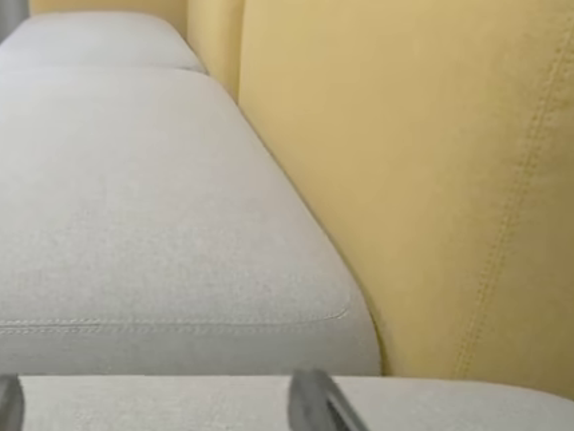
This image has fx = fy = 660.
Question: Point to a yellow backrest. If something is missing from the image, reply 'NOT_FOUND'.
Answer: (561, 111)

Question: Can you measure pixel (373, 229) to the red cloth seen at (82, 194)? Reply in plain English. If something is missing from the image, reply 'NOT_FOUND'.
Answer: NOT_FOUND

